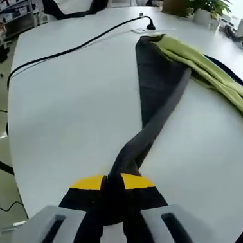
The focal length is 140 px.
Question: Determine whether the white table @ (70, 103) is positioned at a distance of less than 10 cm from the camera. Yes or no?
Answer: no

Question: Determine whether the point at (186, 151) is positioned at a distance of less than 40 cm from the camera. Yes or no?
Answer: yes

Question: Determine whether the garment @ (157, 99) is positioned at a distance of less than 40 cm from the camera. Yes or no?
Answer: yes

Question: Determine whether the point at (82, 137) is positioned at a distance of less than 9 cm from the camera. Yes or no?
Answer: no

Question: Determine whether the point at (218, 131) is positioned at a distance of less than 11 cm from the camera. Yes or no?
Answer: no

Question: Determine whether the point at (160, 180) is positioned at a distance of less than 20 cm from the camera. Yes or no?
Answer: yes

